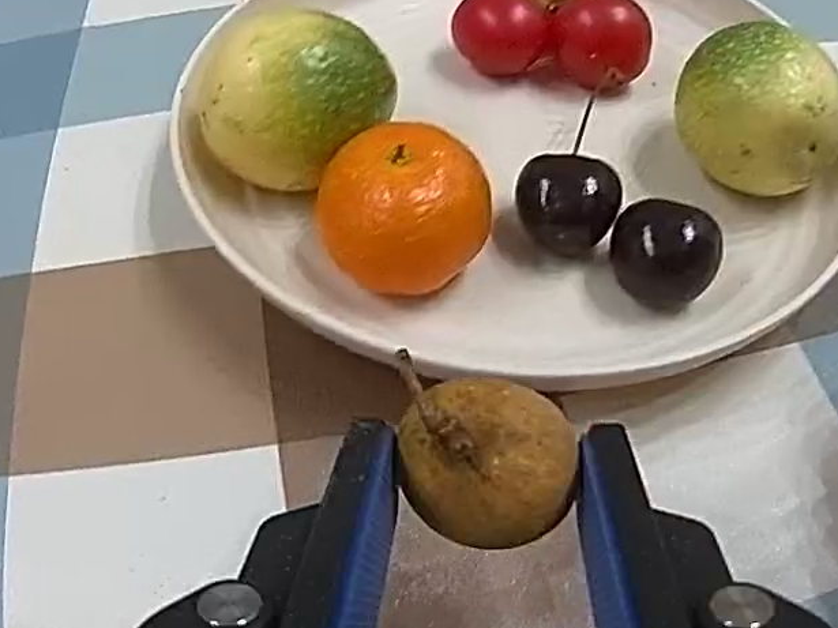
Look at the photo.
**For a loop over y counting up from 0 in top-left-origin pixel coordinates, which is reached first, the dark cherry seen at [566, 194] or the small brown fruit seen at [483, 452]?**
the dark cherry

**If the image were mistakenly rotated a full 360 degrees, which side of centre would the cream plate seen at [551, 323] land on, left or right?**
right

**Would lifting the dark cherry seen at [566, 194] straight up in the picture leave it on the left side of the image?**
no

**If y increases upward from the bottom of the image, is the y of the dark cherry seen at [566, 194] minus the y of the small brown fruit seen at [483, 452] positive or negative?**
positive

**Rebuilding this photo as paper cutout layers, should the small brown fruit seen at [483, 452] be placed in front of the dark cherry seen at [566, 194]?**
yes

